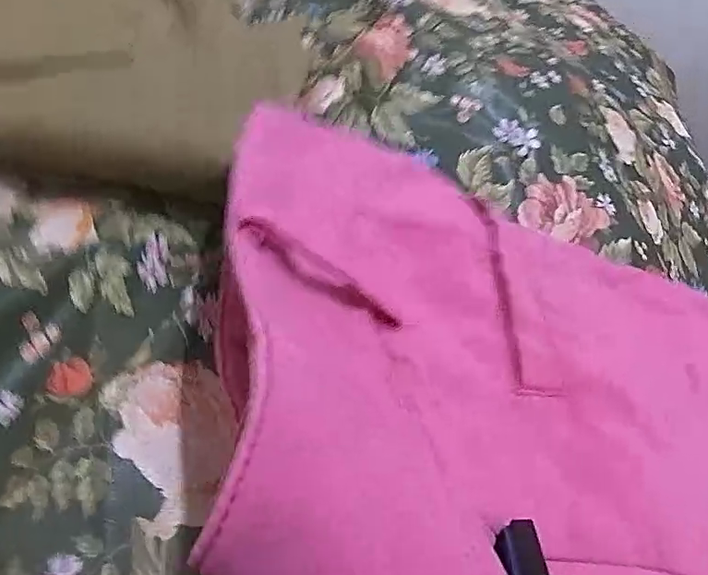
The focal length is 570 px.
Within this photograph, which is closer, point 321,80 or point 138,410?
point 138,410

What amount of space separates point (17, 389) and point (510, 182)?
10.60 inches

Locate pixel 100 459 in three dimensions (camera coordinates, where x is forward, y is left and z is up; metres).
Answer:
(0.136, 0.069, -0.042)

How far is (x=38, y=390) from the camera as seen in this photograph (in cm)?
15.7

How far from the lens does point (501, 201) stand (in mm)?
312

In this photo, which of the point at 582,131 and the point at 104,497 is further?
the point at 582,131

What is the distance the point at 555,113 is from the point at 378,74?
116 millimetres

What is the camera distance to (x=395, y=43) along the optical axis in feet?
1.08

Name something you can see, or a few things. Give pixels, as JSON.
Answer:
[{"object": "pink pants", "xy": [441, 393]}]

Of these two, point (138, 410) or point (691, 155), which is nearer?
point (138, 410)

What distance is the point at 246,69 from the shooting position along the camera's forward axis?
0.869 feet

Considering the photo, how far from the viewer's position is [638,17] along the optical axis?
1.46m

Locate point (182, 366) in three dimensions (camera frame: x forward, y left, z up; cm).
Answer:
(16.1, 5.1, -2.1)

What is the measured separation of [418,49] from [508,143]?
8.4 cm

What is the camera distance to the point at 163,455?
142 mm

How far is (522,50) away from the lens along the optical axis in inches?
14.65

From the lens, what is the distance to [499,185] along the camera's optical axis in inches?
12.41

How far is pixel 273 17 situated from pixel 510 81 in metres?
0.17
